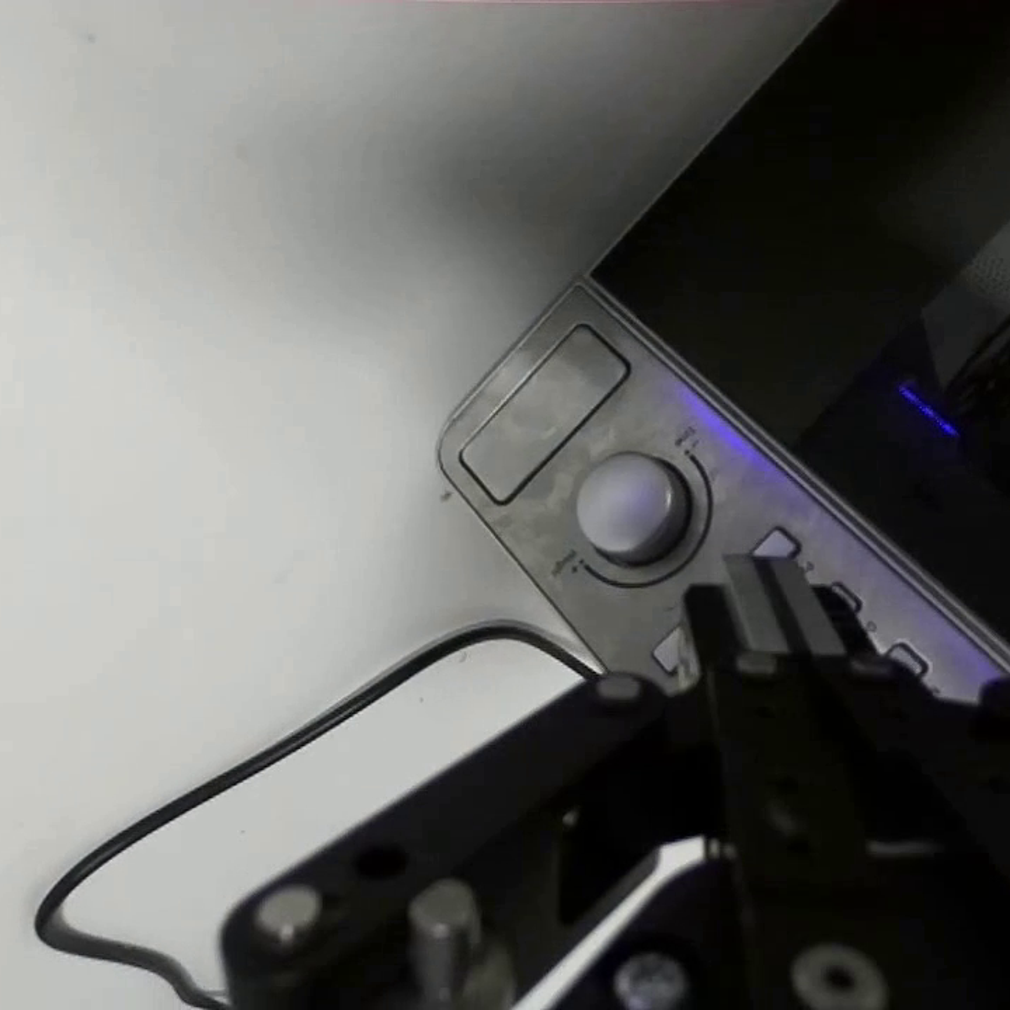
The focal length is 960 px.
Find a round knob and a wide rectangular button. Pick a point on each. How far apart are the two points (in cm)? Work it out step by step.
Round knob: pixel (631, 509), depth: about 26.6 cm
Wide rectangular button: pixel (546, 415), depth: about 29.9 cm
Gap across the image: about 3.8 cm
Depth gap = 29.9 - 26.6 = 3.3 cm
Distance = sqrt(gap across the image^2 + depth gap^2) = sqrt(3.8^2 + 3.3^2) = 5.0 cm
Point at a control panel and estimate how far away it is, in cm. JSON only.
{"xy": [758, 487], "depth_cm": 26.3}
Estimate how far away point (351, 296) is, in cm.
27.3
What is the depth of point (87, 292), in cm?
22.5
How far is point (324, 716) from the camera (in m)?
0.42
